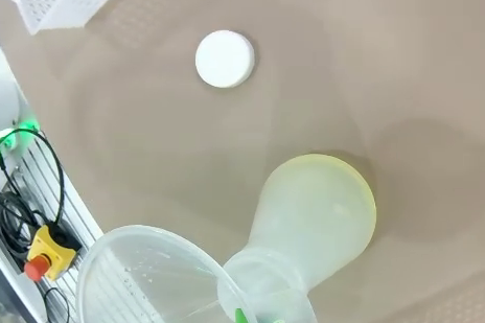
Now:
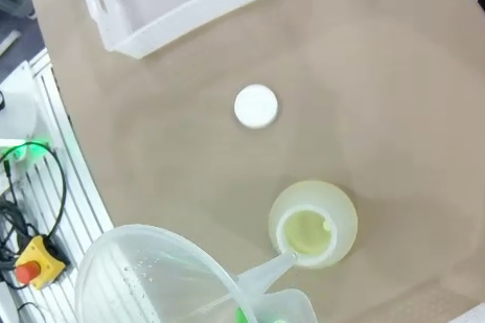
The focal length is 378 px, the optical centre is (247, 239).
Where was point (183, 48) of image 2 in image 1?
[128, 1]
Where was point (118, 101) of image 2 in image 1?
[72, 81]
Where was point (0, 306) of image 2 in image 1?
[25, 298]
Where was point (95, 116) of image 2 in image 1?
[53, 102]
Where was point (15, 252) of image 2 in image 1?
[29, 241]
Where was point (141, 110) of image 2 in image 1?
[96, 86]
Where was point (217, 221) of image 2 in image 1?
[202, 210]
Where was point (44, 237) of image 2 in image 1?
[50, 225]
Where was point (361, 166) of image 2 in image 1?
[377, 126]
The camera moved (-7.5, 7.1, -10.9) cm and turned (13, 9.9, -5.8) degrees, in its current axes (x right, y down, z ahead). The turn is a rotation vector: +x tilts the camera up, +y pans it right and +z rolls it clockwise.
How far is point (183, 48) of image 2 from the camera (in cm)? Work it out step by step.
Same point in image 1: (128, 1)
Lens distortion: too large to triangulate
Estimated depth ≈ 46.3 cm
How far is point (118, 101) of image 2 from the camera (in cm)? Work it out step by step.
Same point in image 1: (72, 81)
Lens distortion: too large to triangulate
Estimated depth ≈ 49.0 cm
